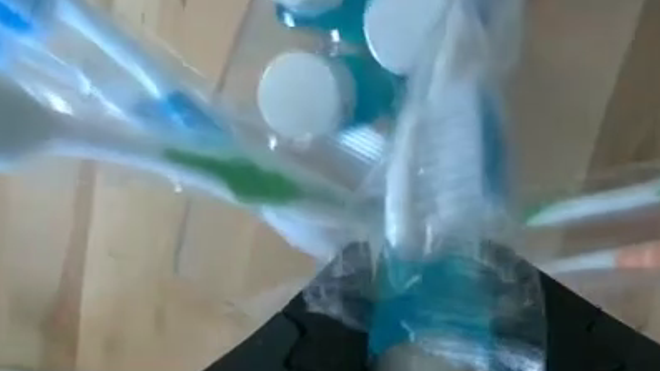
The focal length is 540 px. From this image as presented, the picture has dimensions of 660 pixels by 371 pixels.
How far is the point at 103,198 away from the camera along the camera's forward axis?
0.28 meters

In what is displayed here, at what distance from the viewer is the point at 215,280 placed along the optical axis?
10.75 inches

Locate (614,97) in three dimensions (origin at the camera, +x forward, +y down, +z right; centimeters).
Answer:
(20.4, -3.5, 11.3)

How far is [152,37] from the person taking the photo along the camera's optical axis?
0.839 ft

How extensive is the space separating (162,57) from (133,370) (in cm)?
16.7

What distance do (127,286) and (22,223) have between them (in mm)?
68

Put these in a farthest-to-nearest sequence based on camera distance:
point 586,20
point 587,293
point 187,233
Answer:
point 187,233, point 587,293, point 586,20

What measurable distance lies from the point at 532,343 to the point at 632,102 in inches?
6.70

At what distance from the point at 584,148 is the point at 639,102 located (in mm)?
27

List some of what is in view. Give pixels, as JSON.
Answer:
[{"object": "wrapped blue toothbrush", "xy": [433, 213]}]

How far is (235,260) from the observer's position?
0.27m

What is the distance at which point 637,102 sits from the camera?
202 mm

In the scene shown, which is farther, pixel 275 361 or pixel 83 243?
pixel 83 243

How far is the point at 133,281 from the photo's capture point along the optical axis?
288mm

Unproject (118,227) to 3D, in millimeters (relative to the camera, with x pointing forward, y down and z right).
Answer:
(283, 21, -107)

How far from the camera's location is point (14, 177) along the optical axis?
0.970 ft

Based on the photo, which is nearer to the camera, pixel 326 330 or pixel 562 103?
pixel 326 330

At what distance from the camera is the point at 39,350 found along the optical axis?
0.32 m
